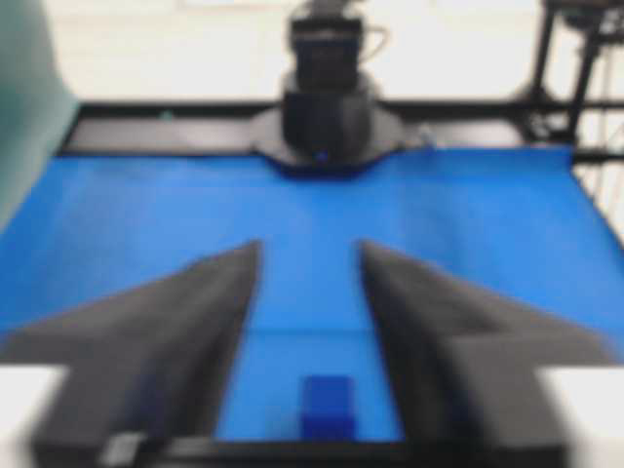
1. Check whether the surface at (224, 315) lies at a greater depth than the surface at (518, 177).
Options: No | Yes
No
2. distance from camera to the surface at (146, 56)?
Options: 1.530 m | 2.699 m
2.699 m
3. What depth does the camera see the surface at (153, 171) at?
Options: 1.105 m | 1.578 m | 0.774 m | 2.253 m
0.774 m
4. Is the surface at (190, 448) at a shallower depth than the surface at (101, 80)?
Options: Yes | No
Yes
